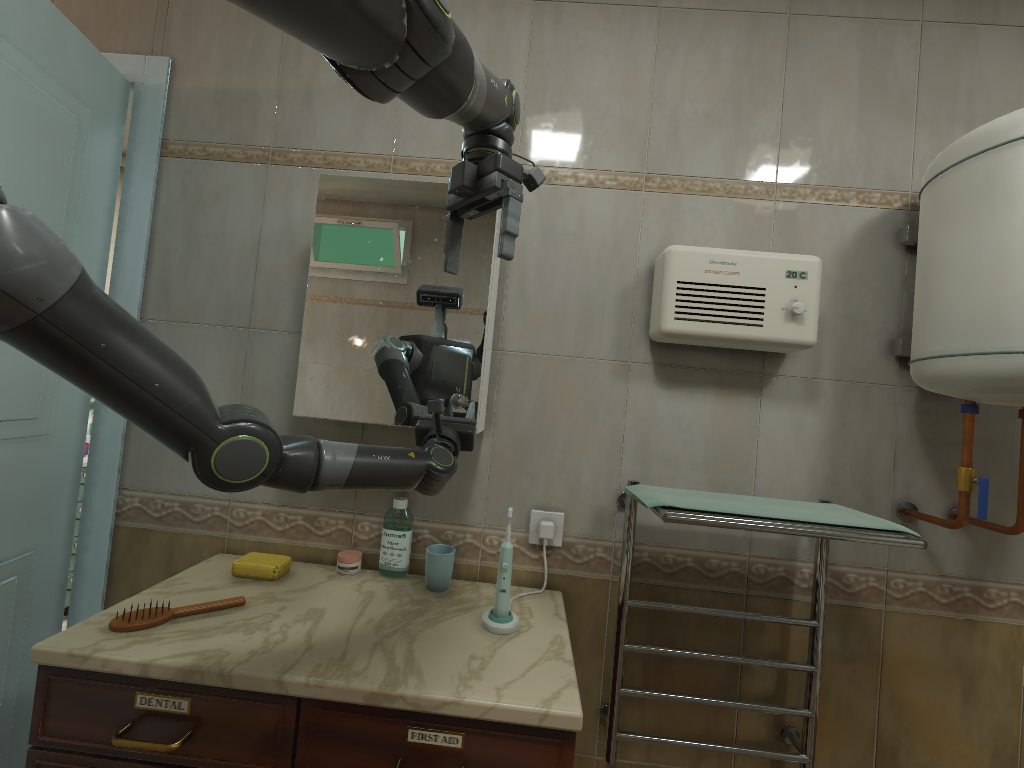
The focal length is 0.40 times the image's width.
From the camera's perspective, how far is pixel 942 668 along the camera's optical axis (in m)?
1.042

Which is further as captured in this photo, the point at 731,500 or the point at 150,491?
the point at 150,491

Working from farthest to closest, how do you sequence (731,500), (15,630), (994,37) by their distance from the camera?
1. (994,37)
2. (15,630)
3. (731,500)

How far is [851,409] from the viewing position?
107.4 cm

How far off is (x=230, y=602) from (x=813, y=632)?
1256mm

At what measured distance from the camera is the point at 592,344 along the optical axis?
110.5 centimetres

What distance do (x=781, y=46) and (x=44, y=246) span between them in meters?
1.525

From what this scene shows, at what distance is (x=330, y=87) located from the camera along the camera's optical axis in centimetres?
115.8

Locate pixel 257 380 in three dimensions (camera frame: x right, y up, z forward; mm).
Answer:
(-668, 9, 1136)

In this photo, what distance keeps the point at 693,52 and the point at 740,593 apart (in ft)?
4.535

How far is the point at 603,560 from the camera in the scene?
3.554ft

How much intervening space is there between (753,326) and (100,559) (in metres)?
1.724

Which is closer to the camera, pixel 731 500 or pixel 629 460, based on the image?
pixel 731 500

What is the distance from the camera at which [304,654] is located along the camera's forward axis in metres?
0.736

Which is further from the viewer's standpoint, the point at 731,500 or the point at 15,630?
the point at 15,630

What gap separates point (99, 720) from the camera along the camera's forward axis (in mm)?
694

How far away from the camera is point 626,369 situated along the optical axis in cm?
109.9

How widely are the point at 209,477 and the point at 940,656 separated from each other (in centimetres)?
158.4

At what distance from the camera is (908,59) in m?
1.101

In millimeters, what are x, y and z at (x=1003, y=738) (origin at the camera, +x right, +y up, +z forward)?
(1172, -845, 1031)

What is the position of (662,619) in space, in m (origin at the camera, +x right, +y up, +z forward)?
(0.373, -0.584, 1.072)

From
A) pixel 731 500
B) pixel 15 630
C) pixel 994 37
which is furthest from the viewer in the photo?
pixel 994 37

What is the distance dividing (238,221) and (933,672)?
2081mm
